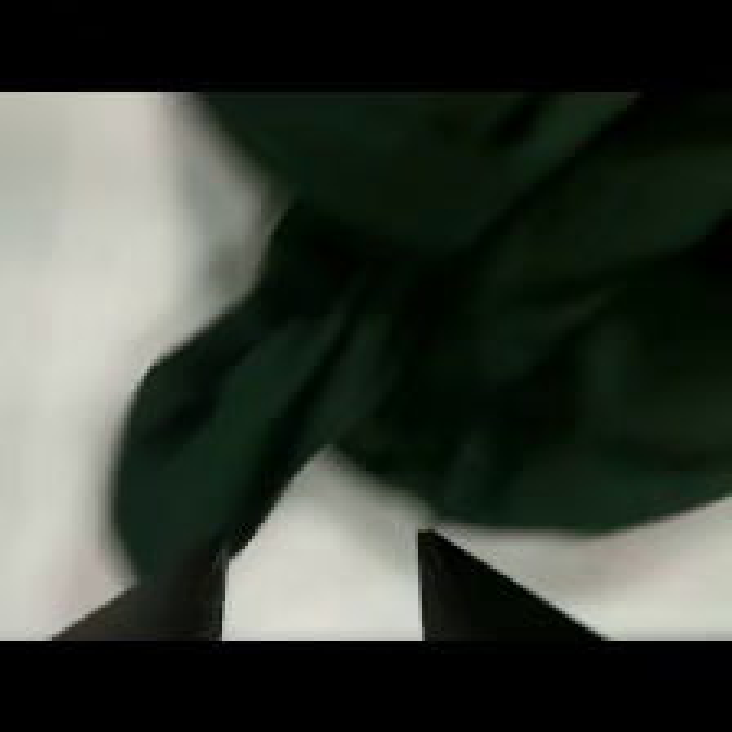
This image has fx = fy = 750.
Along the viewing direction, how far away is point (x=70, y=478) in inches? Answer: about 11.3 in
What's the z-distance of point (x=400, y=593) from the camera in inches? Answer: about 12.4 in
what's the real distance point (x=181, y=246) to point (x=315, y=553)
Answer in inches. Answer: about 5.3 in
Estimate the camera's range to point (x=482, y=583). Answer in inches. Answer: about 6.2 in
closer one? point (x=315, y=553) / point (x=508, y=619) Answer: point (x=508, y=619)
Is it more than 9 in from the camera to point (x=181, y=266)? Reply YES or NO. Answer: YES
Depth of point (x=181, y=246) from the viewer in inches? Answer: about 11.5 in
